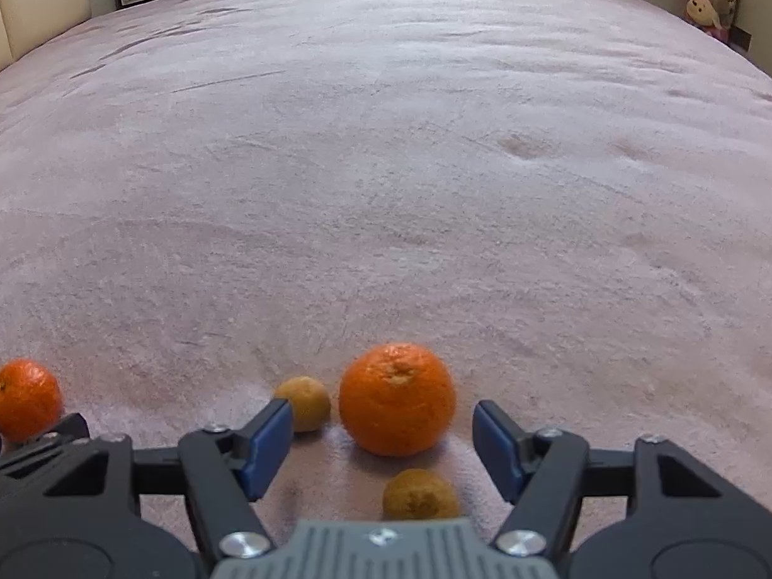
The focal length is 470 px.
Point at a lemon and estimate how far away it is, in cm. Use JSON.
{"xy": [308, 397], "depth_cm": 19.4}
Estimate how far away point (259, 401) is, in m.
0.212
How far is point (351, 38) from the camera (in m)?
0.608
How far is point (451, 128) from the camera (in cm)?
38.8
